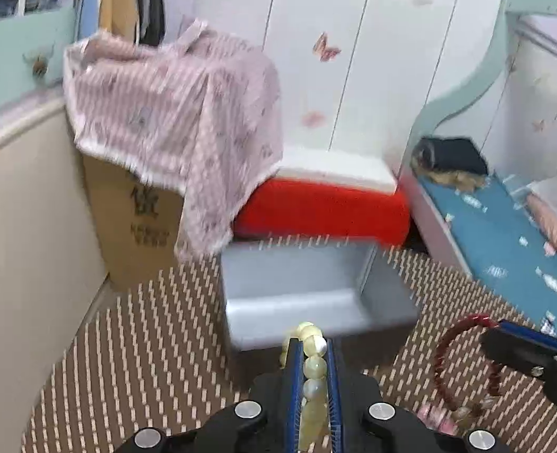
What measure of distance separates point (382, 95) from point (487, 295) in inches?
52.25

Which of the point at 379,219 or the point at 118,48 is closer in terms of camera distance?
the point at 118,48

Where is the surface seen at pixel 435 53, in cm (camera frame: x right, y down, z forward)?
(71.1, -85.7, 127.1)

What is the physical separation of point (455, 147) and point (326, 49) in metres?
0.75

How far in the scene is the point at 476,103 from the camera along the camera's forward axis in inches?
53.52

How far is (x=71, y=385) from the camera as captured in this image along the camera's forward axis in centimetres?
21.1

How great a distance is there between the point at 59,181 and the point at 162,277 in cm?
74.0

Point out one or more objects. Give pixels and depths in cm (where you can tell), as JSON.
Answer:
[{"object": "pale yellow bead bracelet", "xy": [315, 387]}, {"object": "red bead bracelet", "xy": [445, 366]}, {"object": "brown dotted mat", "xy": [148, 335], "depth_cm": 26.7}, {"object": "grey box", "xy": [306, 293], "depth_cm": 31.6}]

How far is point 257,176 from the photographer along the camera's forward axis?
127.3 cm

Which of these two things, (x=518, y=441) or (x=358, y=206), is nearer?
(x=518, y=441)

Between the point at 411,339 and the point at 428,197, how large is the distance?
44.39 inches

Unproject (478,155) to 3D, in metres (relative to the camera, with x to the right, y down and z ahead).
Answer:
(0.916, -0.363, 1.295)

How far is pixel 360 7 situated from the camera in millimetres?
1203

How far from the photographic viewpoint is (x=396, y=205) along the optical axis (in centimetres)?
135.3

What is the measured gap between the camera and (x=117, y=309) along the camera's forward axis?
0.938ft

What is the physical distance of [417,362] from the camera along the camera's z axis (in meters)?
0.26

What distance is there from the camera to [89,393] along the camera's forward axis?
20.8 cm

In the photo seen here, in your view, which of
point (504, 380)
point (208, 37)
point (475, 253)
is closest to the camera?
point (504, 380)
